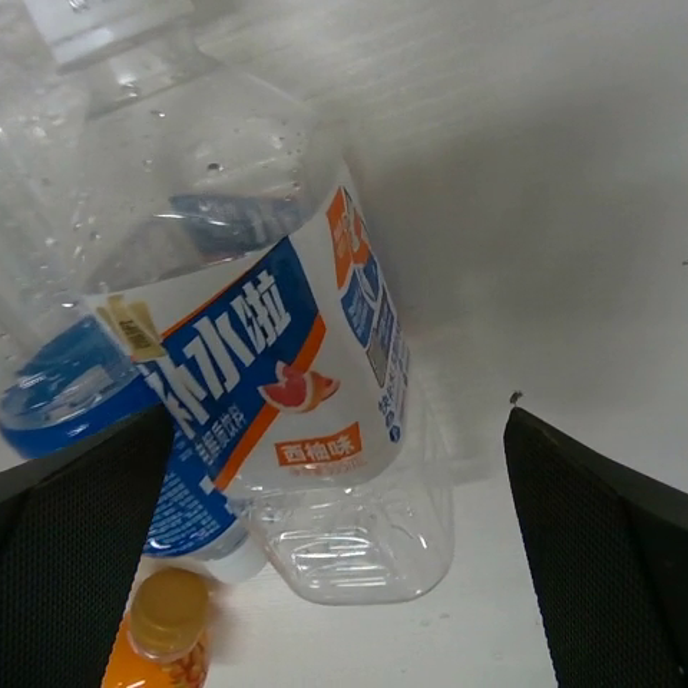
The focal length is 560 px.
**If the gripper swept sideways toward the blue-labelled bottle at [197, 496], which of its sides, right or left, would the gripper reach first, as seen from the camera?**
right

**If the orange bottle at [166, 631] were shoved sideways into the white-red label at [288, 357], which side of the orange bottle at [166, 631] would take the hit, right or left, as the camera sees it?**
right

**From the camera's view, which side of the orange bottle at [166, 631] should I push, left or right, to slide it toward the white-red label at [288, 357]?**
left

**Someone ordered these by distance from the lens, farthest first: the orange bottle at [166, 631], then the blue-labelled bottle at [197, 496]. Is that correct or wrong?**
correct

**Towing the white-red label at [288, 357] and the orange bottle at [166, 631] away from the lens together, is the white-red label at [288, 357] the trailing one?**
yes

